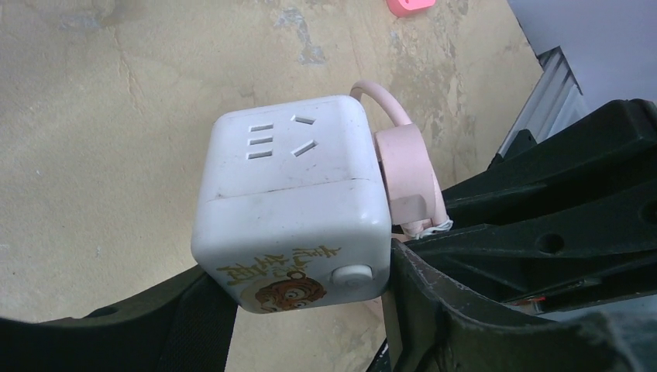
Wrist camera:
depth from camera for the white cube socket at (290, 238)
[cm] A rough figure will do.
Roughly 9 cm

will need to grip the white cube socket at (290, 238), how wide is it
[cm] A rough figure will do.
Roughly 5 cm

